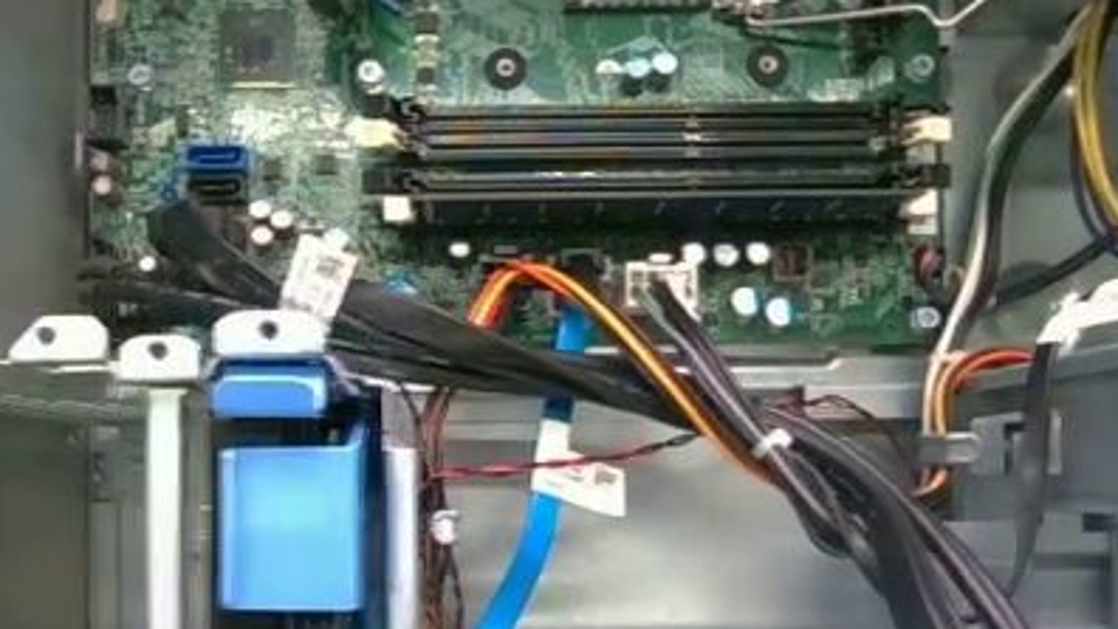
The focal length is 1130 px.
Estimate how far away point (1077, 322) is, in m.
0.25
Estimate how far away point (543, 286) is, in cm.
28.6
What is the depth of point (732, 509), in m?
0.34
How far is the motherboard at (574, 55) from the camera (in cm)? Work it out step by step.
Actual size ≈ 24.4 cm
Edge pixels: (94, 55), (941, 55)
Apparent size = 941 − 94 = 847 px
Distance = focal length × actual size / apparent size = 1130 × 24.4 / 847 = 32.6 cm
